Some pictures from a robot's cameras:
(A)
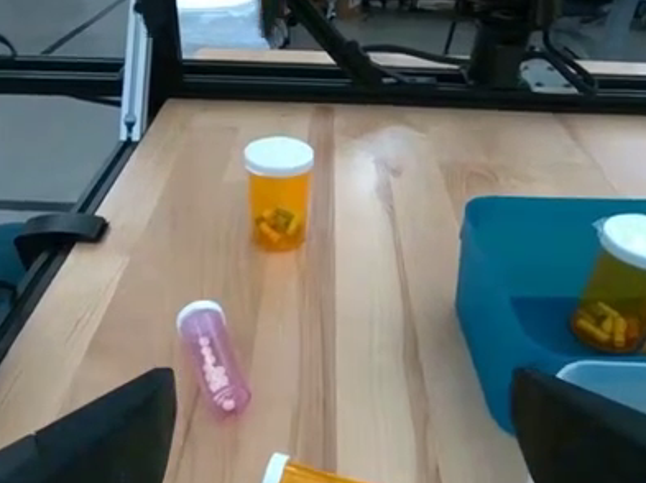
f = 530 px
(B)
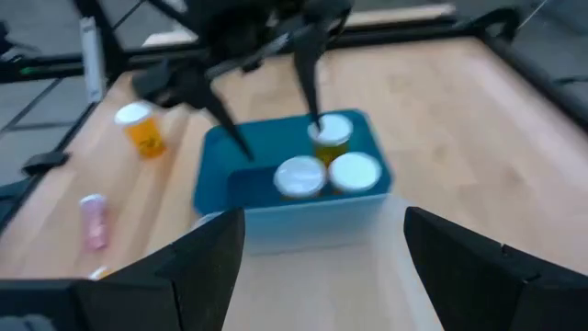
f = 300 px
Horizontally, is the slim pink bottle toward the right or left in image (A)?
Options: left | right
left
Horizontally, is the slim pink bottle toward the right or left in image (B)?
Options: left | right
left
